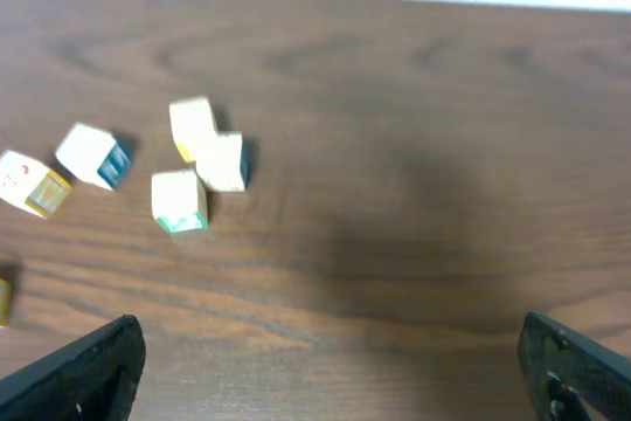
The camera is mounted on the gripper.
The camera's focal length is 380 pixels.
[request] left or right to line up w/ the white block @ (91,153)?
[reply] left
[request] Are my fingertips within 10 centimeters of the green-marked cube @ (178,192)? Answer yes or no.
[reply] no
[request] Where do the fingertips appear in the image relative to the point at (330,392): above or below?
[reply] above
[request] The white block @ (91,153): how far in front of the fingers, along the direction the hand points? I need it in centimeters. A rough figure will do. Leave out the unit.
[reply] 19
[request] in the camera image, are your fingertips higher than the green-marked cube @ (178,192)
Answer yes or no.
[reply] no
